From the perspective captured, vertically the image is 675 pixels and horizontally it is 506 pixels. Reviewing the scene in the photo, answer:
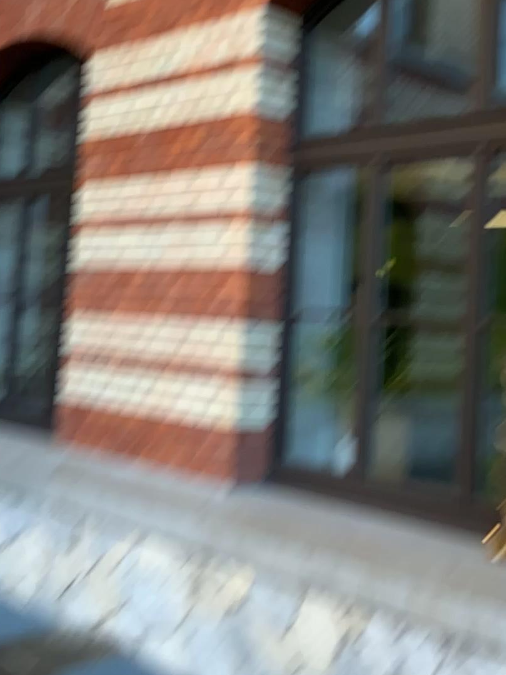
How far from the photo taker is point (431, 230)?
13.8ft

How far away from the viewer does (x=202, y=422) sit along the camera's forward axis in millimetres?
4925

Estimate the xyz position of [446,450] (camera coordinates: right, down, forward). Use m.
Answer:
(0.82, 0.48, 4.24)

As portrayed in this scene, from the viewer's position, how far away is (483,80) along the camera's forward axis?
13.2ft

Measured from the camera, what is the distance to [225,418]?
4898 mm

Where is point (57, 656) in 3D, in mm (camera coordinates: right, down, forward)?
(-857, 1392, 4543)

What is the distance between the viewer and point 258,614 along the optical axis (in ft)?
14.3

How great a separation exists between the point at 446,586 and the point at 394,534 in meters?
0.40

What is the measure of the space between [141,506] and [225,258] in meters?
1.32

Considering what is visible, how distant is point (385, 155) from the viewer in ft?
14.7

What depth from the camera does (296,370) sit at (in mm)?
4826

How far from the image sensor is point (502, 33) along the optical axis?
13.0 ft

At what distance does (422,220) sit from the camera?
427 cm

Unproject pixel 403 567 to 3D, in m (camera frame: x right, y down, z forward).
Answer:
(0.59, 0.90, 3.96)
